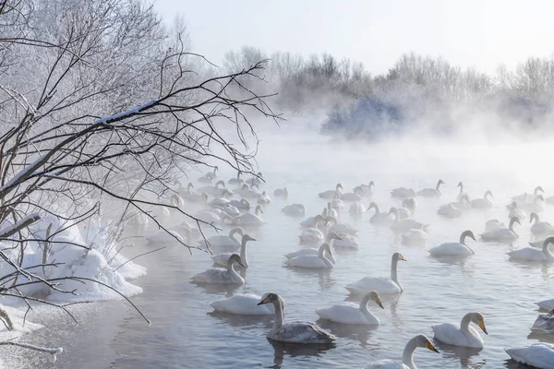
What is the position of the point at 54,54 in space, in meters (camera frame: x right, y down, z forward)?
(-5.54, -3.23, 18.47)

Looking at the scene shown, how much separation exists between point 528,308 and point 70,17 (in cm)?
1253

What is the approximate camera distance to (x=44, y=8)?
24.3m

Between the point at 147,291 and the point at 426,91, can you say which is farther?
the point at 426,91

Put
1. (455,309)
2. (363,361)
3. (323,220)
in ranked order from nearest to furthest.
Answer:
1. (363,361)
2. (455,309)
3. (323,220)

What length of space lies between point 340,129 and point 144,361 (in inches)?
2216

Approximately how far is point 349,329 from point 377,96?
56233mm

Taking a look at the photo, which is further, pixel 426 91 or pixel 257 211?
pixel 426 91

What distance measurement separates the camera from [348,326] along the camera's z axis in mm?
11211

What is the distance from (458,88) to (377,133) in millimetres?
13727

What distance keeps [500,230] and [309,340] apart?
11.9 metres

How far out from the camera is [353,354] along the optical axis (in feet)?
32.4

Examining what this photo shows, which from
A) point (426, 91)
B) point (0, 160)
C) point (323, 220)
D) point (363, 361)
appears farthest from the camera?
point (426, 91)

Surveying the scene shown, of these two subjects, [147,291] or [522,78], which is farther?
[522,78]

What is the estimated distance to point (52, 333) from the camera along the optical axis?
32.9ft

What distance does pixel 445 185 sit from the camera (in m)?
37.2

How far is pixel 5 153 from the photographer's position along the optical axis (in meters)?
4.50

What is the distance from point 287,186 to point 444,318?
24.5 m

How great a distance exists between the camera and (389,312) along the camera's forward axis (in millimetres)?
12281

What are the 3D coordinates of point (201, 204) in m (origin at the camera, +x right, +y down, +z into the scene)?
(-2.94, 0.78, 28.97)

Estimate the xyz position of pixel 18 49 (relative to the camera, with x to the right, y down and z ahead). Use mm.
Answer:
(-7092, -3717, 20359)

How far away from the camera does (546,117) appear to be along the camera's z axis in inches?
2672

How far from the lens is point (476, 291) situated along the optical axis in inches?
552
